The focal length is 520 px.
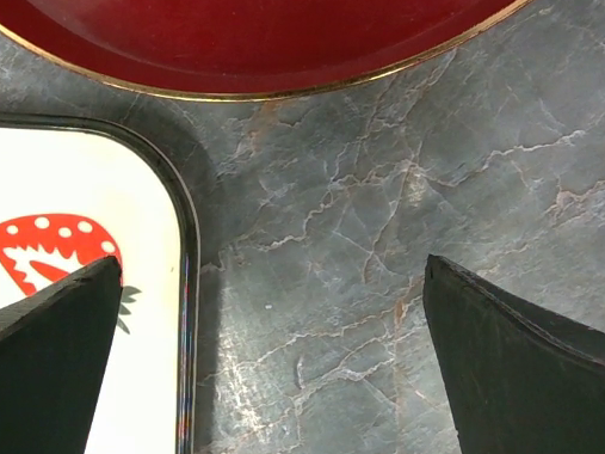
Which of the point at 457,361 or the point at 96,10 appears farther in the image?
the point at 96,10

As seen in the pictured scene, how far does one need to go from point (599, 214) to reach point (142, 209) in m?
0.16

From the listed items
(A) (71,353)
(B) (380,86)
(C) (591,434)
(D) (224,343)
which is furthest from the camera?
(D) (224,343)

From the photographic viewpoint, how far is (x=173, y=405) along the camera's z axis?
20.5 centimetres

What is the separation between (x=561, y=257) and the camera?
0.610 ft

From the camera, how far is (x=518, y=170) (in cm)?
18.3

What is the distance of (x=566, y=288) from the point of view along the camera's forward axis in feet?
0.61

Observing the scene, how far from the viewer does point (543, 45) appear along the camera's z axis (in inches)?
6.92

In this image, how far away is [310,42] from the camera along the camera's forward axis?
179mm

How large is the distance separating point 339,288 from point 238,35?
100 mm

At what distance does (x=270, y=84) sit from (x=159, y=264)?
81 millimetres

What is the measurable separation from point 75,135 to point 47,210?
0.04 meters

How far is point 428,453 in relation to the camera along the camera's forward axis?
0.20 meters

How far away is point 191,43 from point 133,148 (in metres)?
0.04

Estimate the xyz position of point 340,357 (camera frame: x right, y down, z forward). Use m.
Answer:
(0.014, 0.050, 0.200)

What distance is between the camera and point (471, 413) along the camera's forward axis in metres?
0.12

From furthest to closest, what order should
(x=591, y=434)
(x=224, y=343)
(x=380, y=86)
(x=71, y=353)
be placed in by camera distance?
1. (x=224, y=343)
2. (x=380, y=86)
3. (x=71, y=353)
4. (x=591, y=434)

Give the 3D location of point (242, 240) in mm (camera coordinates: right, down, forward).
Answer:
(-23, 5, 197)

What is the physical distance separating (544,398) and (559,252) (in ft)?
0.37

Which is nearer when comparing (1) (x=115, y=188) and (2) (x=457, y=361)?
(2) (x=457, y=361)

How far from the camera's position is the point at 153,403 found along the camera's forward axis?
206 mm

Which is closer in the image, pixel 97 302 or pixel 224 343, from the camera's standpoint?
pixel 97 302

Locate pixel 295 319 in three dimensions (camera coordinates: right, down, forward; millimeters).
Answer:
(-3, 35, 200)
